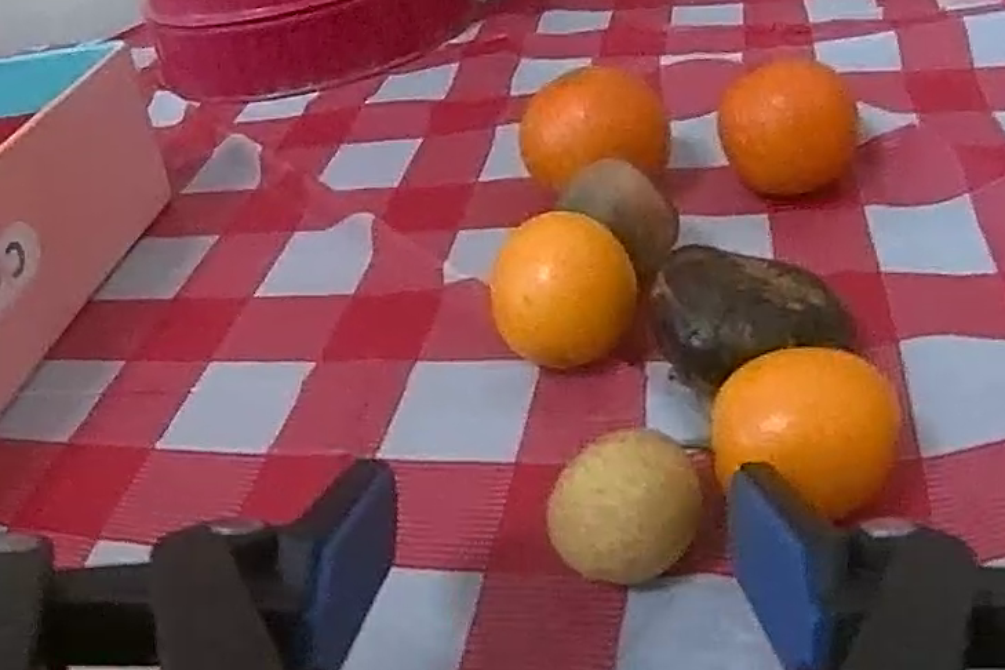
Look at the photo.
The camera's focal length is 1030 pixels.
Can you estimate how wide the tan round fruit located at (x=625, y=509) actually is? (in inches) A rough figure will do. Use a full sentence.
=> In reality, the tan round fruit located at (x=625, y=509) is 1 inch wide.
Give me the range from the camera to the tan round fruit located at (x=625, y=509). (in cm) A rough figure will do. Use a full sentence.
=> In camera coordinates, the tan round fruit located at (x=625, y=509) has a depth of 16 centimetres.
